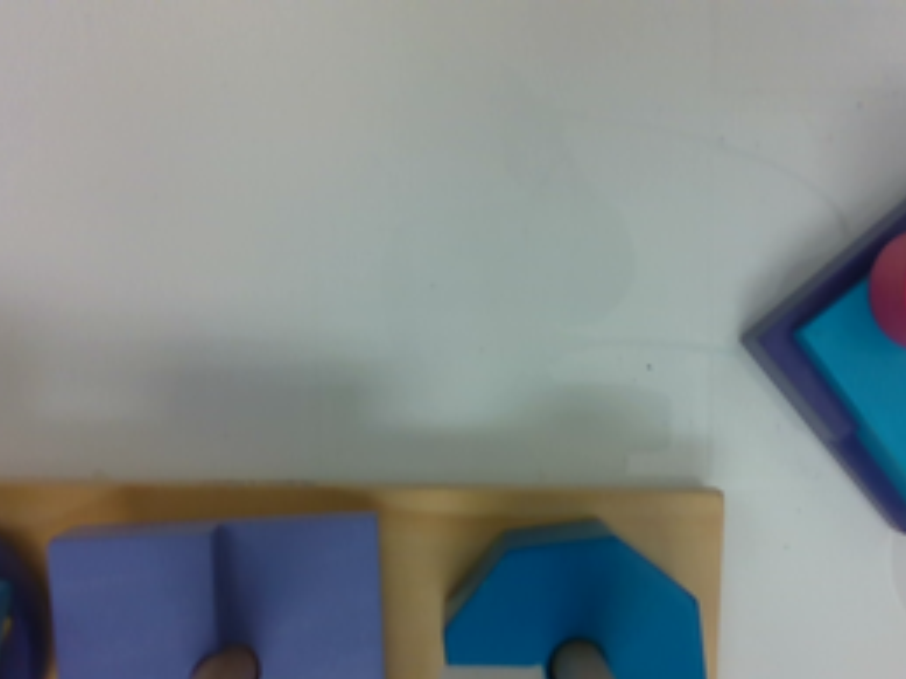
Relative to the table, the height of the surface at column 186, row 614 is 0.055 m.
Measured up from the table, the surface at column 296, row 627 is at 0.047 m.
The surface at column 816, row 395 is 0.018 m above the table.
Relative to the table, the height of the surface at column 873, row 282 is 0.031 m.
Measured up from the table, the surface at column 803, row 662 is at 0.000 m.
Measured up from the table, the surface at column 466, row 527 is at 0.016 m.
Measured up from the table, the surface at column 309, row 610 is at 0.047 m.
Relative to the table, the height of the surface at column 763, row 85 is 0.000 m.
